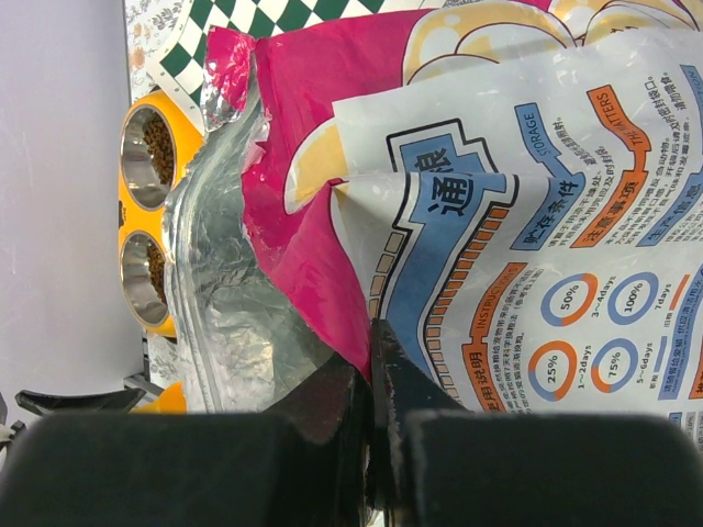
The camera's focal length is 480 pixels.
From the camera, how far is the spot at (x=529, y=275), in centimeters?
16.7 cm

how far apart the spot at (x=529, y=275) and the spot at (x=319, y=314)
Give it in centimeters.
8.9 cm

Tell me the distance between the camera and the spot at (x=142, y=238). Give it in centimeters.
69.5 cm

